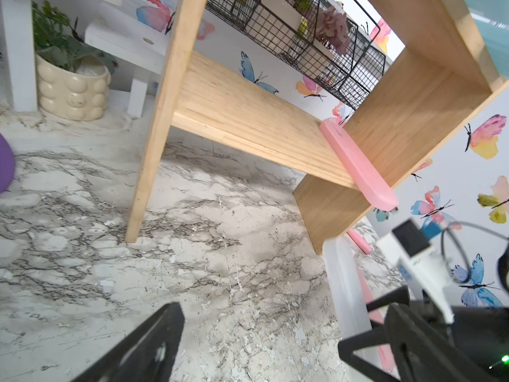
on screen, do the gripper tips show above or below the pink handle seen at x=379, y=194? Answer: below
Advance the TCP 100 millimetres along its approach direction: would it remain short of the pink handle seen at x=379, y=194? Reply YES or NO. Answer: YES
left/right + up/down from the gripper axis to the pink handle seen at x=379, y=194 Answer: right by 147 millimetres; down by 68 millimetres
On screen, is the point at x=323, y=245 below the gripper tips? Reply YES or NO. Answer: NO
